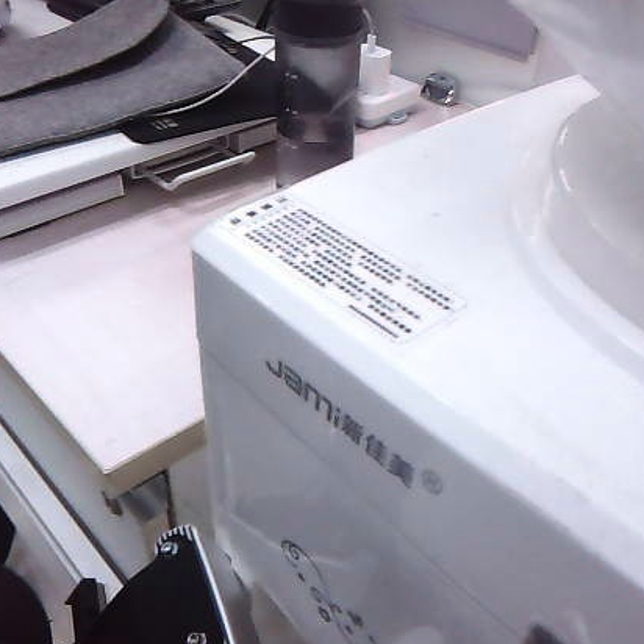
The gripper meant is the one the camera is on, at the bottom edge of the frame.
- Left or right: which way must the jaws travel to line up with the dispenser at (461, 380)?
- Right
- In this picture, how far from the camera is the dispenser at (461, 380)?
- 17 centimeters
